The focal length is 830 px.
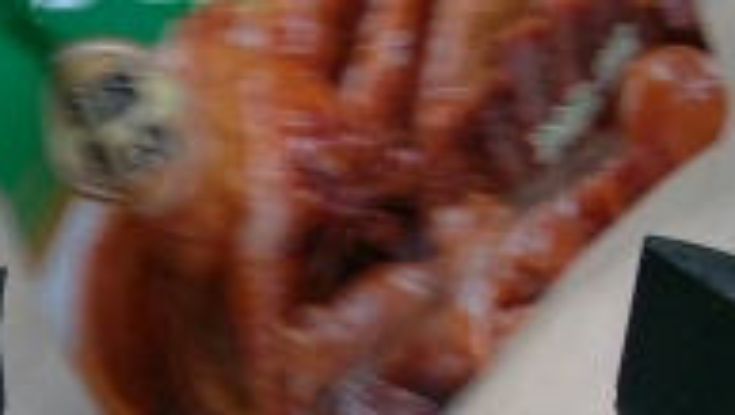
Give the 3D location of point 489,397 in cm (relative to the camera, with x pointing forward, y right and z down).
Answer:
(18.1, 2.5, 4.1)

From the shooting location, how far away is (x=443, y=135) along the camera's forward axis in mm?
139

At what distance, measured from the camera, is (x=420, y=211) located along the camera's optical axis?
0.137 m

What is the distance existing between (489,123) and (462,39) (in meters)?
0.015

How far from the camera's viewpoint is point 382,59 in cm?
13.3

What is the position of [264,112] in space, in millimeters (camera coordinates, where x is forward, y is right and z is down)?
(121, -15, -14)

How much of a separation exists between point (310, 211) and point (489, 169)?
0.119 ft

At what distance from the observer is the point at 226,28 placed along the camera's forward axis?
12.0 centimetres

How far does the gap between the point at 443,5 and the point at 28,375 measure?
0.355ft

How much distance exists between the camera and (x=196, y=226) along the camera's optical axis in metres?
0.117

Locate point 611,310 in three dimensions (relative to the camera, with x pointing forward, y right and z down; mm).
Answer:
(203, 56, 24)

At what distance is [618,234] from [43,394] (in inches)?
5.69

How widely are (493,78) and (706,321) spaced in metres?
0.066

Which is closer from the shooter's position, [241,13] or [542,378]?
[241,13]

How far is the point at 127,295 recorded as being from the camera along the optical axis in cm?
11.9

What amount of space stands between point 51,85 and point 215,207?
28 mm

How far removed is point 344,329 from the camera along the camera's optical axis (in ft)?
0.433

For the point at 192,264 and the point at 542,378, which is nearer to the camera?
the point at 192,264

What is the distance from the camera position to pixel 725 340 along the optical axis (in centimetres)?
8.6

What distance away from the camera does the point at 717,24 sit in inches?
11.43
